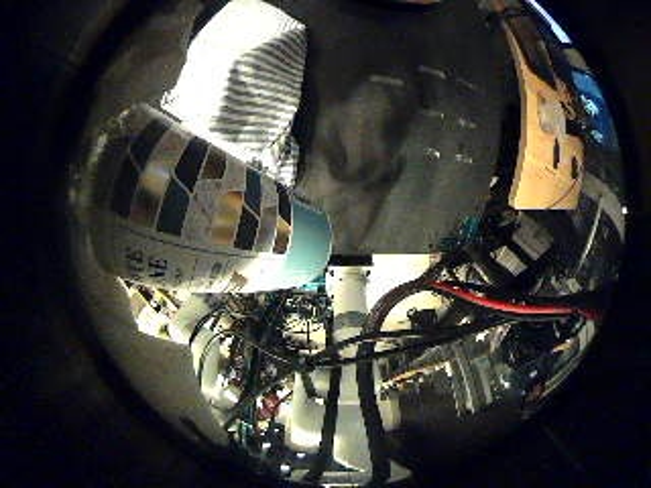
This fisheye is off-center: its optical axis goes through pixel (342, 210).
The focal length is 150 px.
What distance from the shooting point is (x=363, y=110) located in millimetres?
211

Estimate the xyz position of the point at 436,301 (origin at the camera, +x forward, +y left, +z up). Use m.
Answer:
(1.582, -1.182, -1.256)

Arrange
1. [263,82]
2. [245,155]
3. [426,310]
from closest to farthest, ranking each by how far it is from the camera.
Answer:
[263,82] → [245,155] → [426,310]

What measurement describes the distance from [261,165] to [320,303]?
574 mm

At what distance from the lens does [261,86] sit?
0.137m

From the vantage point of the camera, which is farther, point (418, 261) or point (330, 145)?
point (418, 261)

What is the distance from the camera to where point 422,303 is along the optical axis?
1.590 metres

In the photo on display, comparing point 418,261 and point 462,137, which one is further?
point 418,261

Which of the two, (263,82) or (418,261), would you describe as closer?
(263,82)

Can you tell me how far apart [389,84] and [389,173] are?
0.145m

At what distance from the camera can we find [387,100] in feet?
0.664

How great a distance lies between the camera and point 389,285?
1.483 m

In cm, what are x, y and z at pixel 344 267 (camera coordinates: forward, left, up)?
(42.7, 0.1, -18.1)

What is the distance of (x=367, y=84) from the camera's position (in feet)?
0.636

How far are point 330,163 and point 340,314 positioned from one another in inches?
13.96

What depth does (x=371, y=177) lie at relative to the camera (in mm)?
252

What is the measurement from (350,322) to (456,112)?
48.3 centimetres

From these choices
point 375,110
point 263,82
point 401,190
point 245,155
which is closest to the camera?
point 263,82

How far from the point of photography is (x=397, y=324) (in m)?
1.790

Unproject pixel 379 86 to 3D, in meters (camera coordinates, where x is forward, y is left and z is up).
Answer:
(0.194, -0.052, 0.182)

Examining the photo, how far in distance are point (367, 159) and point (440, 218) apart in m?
0.189

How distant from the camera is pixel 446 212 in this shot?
27.1 centimetres

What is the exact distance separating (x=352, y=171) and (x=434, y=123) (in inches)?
6.31
